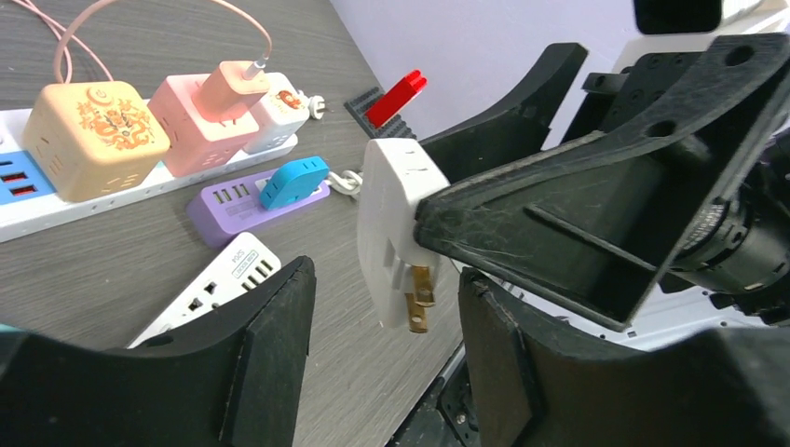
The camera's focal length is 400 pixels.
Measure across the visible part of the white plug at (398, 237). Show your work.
Actual size ≈ 7.1 cm
Endpoints: (388, 326), (410, 139)
Apparent size = √((410 − 388)² + (326 − 139)²) = 188 px
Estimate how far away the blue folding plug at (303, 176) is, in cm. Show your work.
Actual size ≈ 6.8 cm
Endpoints: (260, 194), (328, 167)
Apparent size = √((328 − 260)² + (194 − 167)²) = 73 px
Depth = focal length × actual size ÷ apparent size = 400 × 6.8 ÷ 73 = 37.3 cm
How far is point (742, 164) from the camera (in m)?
0.12
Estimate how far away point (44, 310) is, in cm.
25.6
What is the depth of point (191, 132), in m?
0.31
